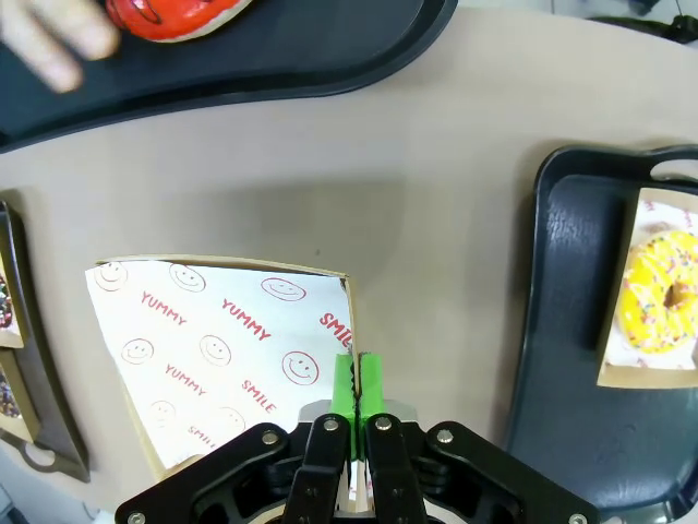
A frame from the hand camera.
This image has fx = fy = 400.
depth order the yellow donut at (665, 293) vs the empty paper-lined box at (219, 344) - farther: the yellow donut
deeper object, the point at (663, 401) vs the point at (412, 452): the point at (663, 401)
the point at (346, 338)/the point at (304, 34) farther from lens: the point at (304, 34)
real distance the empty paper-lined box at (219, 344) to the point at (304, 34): 212 millimetres
